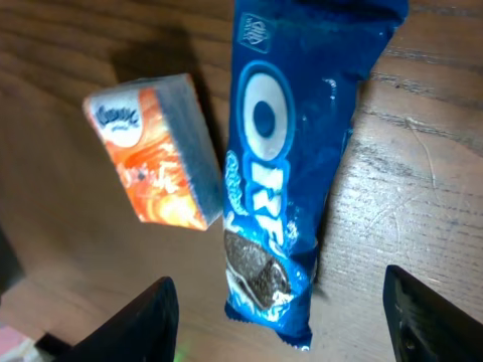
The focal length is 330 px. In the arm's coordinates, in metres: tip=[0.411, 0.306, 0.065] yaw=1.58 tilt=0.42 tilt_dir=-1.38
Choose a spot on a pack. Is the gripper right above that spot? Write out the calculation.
Pack: pixel (285, 181)
Spot straight below the gripper: (315, 222)
Gap right in the picture ~ -0.011 m
Gap up in the picture ~ 0.019 m
Picture right, in the arm's axes = (cos(yaw), sin(yaw)) = (cos(1.58), sin(1.58)) = (-0.009, 1.000)
Picture up, in the arm's axes = (-sin(yaw), cos(yaw)) = (-1.000, -0.009)
Move = gap right * picture right + gap up * picture up = -0.011 * (-0.009, 1.000) + 0.019 * (-1.000, -0.009) = (-0.019, -0.011) m
Target = tip + move = (0.411, 0.306) + (-0.019, -0.011) = (0.392, 0.295) m
Length of the move = sqrt((-0.019)**2 + (-0.011)**2) = 0.022 m
Lined up (within 0.02 m)? 0.022 >= 0.02, so no
